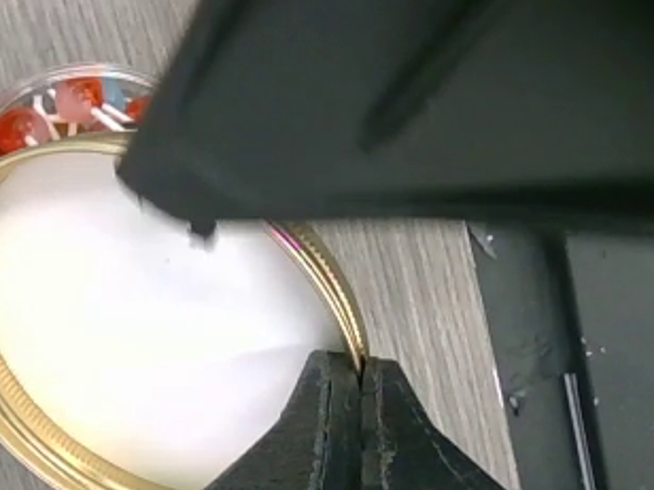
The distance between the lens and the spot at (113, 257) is 14.8 cm.
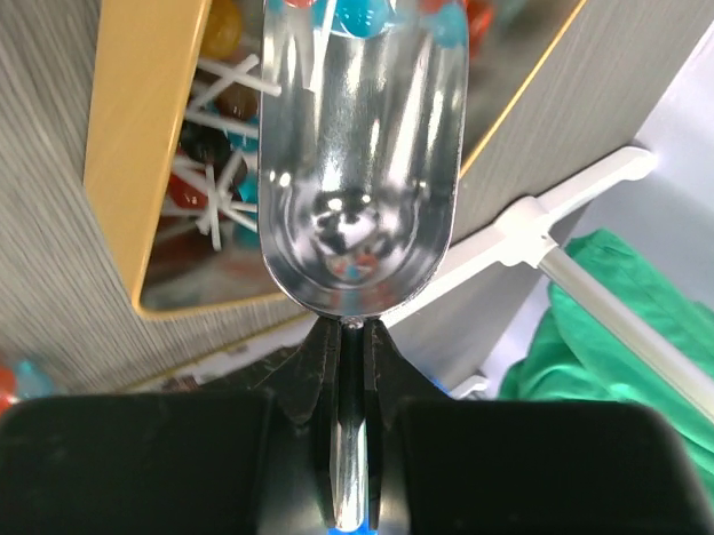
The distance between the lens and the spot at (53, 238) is 14.8 cm.
